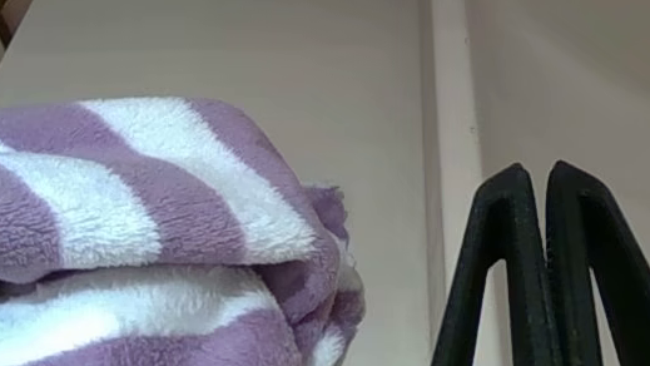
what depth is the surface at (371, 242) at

approx. 34.5cm

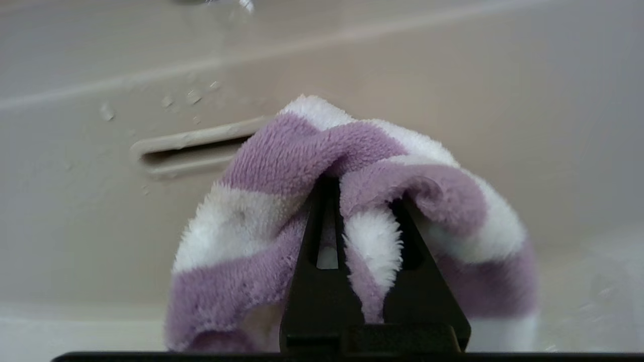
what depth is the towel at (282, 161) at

approx. 10.9cm

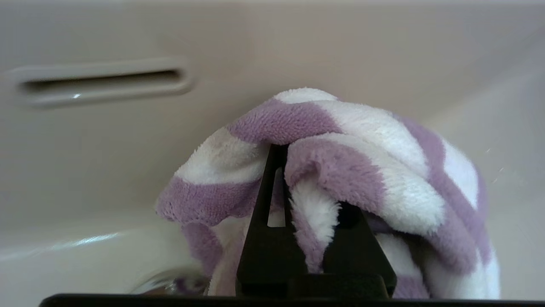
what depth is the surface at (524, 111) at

approx. 19.9cm

